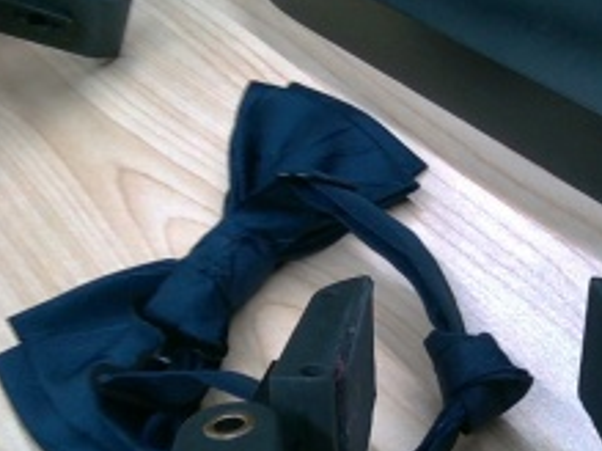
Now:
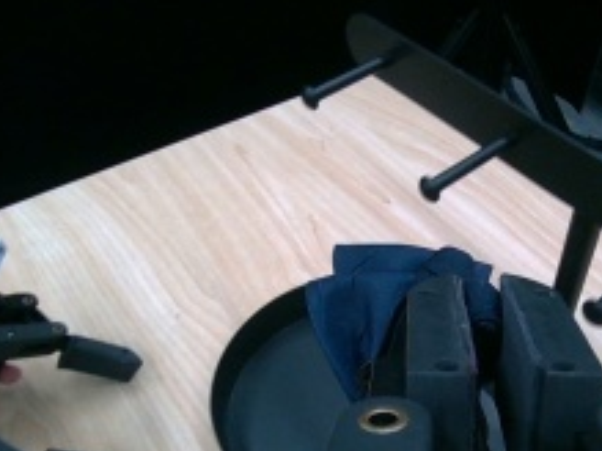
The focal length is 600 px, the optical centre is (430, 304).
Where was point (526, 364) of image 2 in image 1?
on the gripper
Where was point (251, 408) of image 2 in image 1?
out of view
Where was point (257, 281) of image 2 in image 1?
out of view
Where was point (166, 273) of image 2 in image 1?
out of view
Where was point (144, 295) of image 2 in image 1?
out of view
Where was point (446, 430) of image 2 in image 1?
on the gripper
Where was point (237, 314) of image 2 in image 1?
out of view
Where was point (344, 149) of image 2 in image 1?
out of view
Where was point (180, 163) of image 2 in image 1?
out of view
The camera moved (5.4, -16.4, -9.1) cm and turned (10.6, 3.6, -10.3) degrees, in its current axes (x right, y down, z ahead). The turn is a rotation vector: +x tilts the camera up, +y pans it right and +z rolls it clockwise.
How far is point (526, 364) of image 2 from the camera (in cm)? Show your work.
Same point in image 1: it moves with the camera, so can't triangulate
Depth by eye ≈ 8.3 cm
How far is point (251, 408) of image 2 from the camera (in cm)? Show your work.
Same point in image 1: out of view, so can't triangulate
Depth by eye ≈ 34.4 cm
